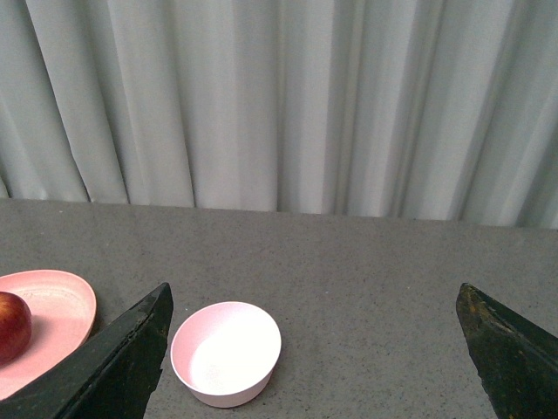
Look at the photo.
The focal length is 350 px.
Right now, the bowl at (x=225, y=348) is three hundred seventy-four millimetres from the gripper tips.
Taken left-right from the claw, the apple is located three hundred sixteen millimetres to the left.
